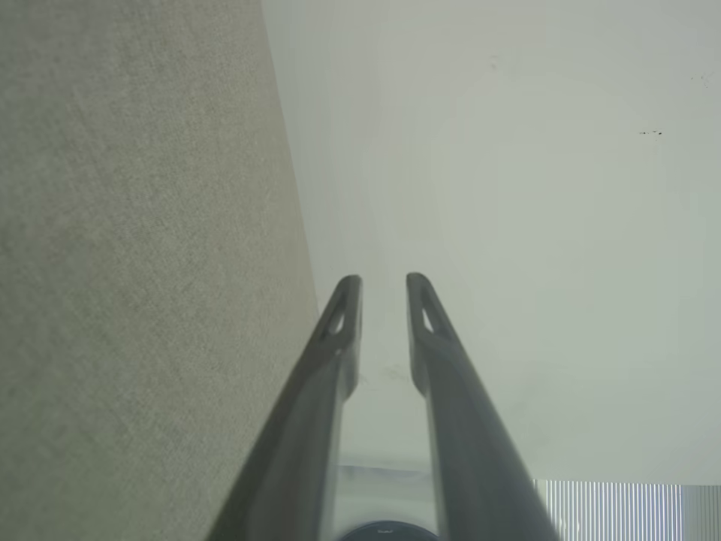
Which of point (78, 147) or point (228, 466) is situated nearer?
point (78, 147)

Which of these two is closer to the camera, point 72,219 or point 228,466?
point 72,219

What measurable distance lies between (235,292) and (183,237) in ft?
0.20

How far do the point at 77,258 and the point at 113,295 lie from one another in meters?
0.02

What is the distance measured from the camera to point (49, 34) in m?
0.13

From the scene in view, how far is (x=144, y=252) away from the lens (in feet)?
0.58

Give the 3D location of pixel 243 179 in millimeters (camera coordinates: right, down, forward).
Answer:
(-79, -62, 258)

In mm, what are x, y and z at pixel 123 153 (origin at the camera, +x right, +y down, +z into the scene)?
(-99, -49, 161)

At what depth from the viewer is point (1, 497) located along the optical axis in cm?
12.5

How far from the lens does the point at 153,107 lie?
0.18 m

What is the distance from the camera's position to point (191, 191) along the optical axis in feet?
0.67

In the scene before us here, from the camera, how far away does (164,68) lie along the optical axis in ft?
0.59

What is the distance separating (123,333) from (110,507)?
7.6cm

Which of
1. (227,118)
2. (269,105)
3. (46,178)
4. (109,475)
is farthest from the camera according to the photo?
(269,105)

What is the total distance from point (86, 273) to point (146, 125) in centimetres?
7.1

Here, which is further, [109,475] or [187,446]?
[187,446]

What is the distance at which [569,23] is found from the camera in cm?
41.4

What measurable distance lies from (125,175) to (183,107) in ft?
0.18

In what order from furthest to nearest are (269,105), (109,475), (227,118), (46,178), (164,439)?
(269,105), (227,118), (164,439), (109,475), (46,178)

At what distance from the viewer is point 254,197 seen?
0.27 meters

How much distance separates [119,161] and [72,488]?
0.13 meters

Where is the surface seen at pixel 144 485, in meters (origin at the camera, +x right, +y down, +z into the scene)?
(-0.103, 0.103, 0.185)

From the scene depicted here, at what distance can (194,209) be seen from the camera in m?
0.21
